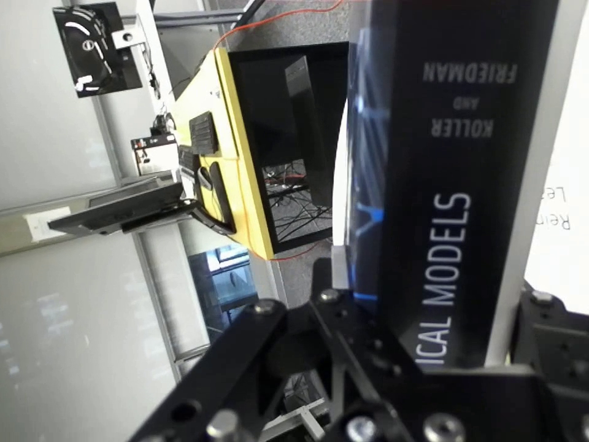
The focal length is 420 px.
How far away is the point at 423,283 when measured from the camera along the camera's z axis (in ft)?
0.38

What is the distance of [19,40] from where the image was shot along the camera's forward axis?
318.4 cm

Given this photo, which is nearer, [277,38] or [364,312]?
[364,312]

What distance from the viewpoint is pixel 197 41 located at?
9.711ft

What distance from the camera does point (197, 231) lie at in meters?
3.97

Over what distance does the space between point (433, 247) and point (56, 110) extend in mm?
3770

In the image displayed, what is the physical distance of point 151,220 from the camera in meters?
1.43

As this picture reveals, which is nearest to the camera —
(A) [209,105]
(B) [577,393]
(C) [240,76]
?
(B) [577,393]

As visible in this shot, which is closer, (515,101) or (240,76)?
(515,101)

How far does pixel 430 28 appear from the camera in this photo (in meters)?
0.09

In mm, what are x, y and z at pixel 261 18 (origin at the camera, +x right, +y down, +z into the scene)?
(-206, -1311, 2738)

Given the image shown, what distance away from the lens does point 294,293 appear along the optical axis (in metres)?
3.66

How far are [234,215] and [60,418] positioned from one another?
10.092 ft

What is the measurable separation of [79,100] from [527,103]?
377.9 centimetres

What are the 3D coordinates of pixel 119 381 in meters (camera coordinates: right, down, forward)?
(-1.462, 1.352, 3.666)

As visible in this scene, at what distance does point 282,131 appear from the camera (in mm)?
2084

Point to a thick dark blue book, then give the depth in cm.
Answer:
[462, 177], 10.2 cm

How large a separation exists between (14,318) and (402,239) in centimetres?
395.2
